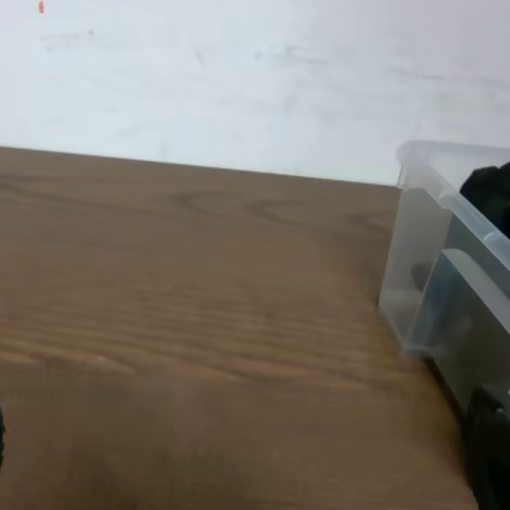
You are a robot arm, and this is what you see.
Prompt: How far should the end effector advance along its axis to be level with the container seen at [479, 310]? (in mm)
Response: 160 millimetres

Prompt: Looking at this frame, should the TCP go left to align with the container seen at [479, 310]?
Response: no

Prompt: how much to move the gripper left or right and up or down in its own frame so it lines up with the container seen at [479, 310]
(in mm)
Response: 147 millimetres to the right; 84 millimetres down

